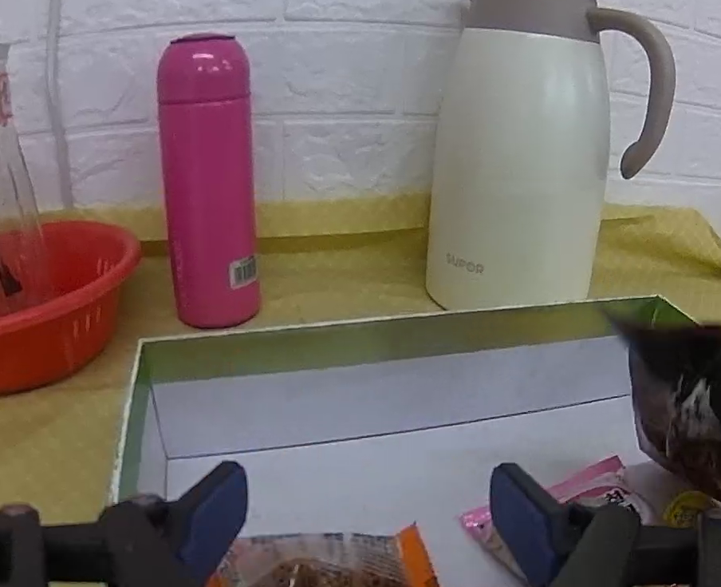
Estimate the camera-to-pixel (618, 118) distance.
0.505 m
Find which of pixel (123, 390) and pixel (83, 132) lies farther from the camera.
Pixel (83, 132)
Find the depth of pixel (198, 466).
0.276 m
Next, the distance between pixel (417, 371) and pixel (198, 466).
0.118 m
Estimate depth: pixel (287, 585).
0.149 m
